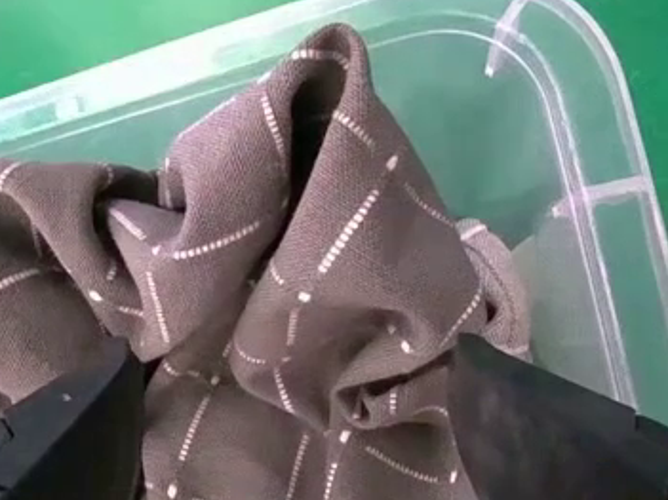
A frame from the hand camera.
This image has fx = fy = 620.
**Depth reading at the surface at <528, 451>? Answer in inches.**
approx. 3.3 inches

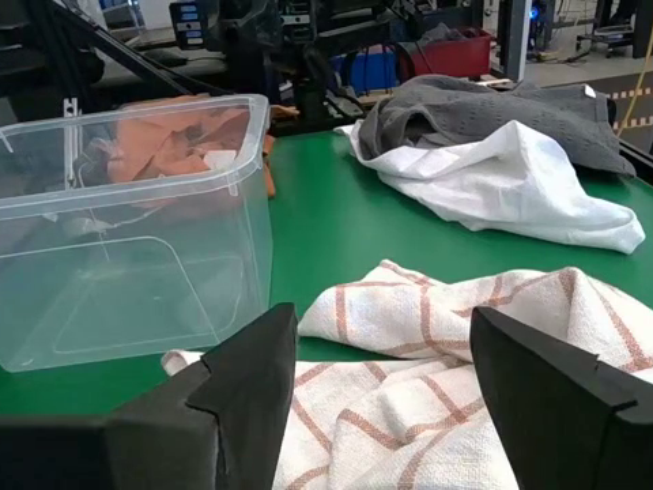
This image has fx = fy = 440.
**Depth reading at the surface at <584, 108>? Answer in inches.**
approx. 21.3 inches

